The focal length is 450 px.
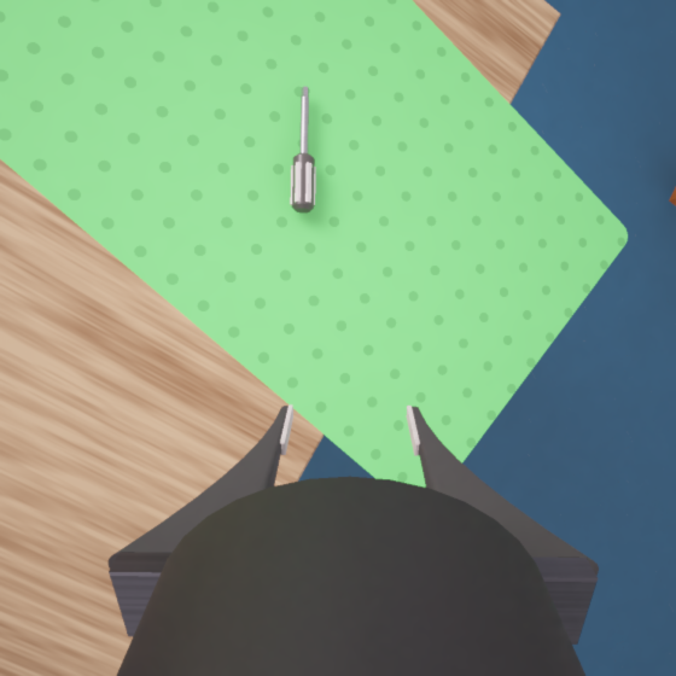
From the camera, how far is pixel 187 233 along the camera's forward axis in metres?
0.40

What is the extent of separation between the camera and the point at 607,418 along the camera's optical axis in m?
1.27

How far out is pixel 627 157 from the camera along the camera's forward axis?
4.324 ft

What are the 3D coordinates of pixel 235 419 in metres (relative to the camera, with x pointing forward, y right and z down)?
(0.399, -0.090, 0.072)

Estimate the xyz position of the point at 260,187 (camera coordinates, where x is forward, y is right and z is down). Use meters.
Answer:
(0.410, -0.071, -0.137)

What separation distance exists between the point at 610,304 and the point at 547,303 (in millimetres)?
991

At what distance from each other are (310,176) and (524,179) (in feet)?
0.75

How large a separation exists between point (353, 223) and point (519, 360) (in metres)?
0.22

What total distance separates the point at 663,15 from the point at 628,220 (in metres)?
0.65

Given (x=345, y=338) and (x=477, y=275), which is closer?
(x=345, y=338)

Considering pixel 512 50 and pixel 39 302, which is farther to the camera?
pixel 512 50

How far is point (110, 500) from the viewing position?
37.5 cm

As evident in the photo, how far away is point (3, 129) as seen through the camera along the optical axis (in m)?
0.37

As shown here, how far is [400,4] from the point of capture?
0.45 metres

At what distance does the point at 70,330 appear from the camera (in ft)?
1.23

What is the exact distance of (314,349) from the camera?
41.5 centimetres

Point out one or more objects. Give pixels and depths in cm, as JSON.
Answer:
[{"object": "screwdriver", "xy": [303, 164], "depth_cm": 39.9}]
